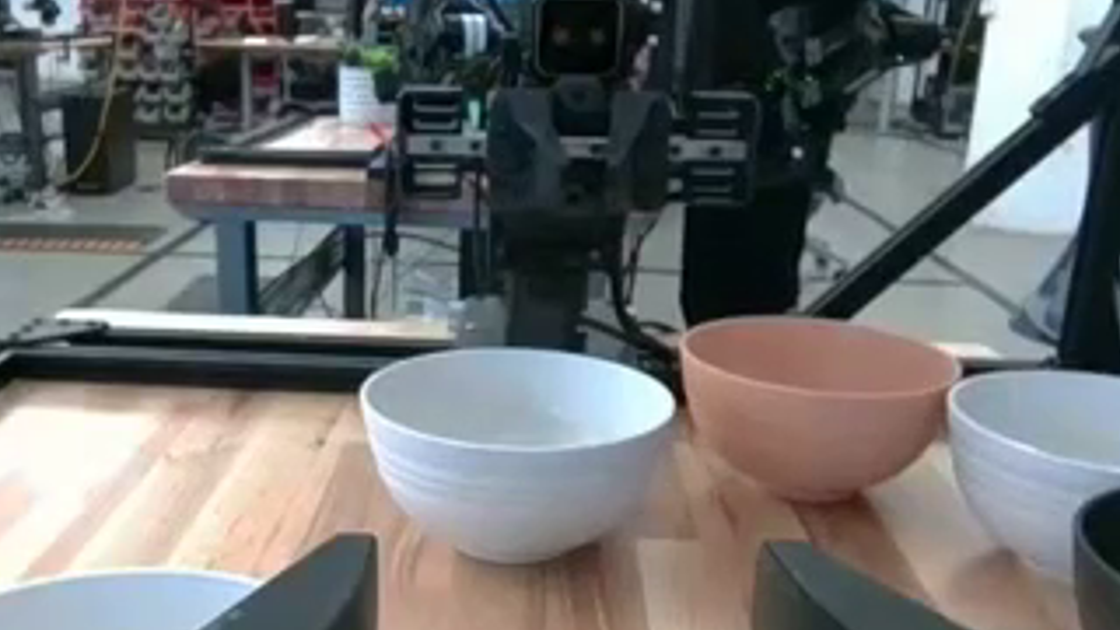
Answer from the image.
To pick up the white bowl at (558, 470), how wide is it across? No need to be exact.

5 inches

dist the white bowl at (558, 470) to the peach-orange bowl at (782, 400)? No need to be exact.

6 inches

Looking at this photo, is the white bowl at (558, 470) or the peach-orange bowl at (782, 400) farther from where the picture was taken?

the peach-orange bowl

